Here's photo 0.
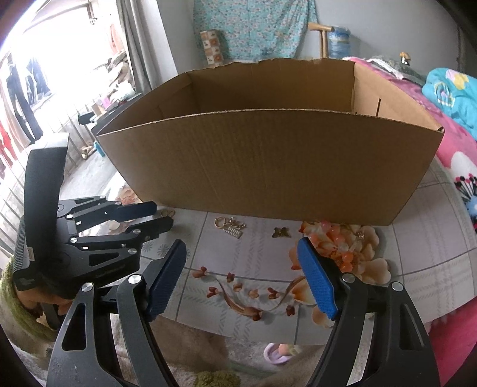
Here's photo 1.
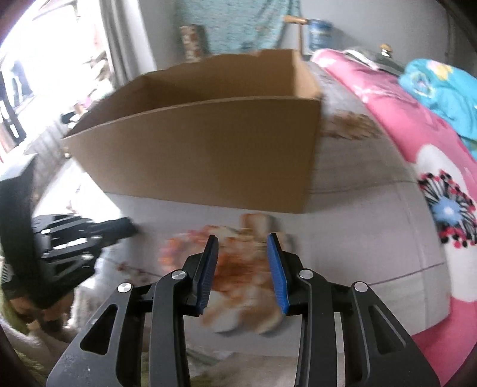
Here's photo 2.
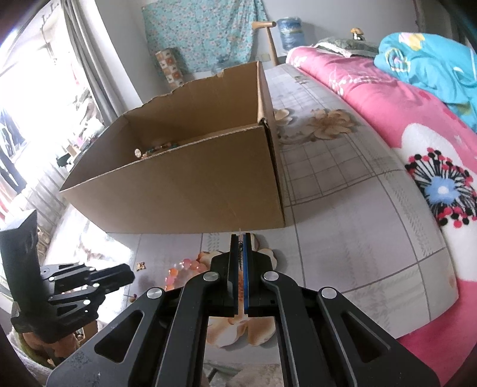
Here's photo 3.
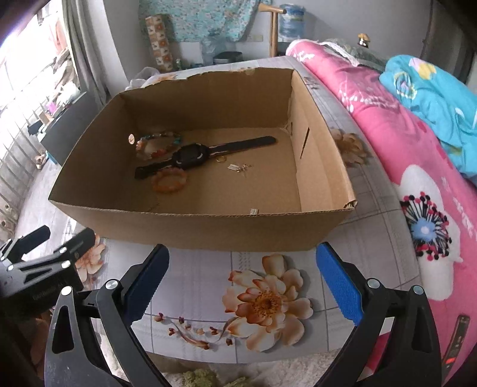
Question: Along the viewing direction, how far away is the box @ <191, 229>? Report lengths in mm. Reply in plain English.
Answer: It's 131 millimeters away.

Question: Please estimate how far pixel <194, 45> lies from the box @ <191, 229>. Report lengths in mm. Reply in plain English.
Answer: It comes to 2135 millimeters.

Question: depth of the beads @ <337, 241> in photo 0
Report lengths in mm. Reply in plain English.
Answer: Maybe 144 millimeters.

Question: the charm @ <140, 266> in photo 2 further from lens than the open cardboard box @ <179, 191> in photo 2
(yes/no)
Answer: yes

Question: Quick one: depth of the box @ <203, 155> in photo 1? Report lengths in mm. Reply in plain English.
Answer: Its depth is about 127 millimeters.

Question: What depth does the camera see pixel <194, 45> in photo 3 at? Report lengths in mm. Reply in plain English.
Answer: That's 1410 millimeters.

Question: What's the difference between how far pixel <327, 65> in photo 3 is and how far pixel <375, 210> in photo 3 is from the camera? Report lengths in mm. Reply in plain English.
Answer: It's 223 millimeters deeper.

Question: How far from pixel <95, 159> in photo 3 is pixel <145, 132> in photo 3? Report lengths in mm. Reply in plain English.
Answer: Best guess: 131 millimeters.

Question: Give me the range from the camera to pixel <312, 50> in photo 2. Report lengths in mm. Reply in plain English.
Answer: Somewhere near 518 millimeters.

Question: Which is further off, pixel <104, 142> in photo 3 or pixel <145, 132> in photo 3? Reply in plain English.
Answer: Pixel <145, 132> in photo 3 is further.

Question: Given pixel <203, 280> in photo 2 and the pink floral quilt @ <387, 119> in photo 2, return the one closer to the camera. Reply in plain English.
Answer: Pixel <203, 280> in photo 2, I think.

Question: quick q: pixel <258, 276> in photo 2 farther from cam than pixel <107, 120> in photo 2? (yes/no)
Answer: no

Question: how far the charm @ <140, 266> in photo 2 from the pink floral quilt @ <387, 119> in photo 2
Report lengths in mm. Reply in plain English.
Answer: Looks like 401 millimeters.

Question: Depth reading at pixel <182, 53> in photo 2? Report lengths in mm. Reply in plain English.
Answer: Roughly 1507 millimeters.

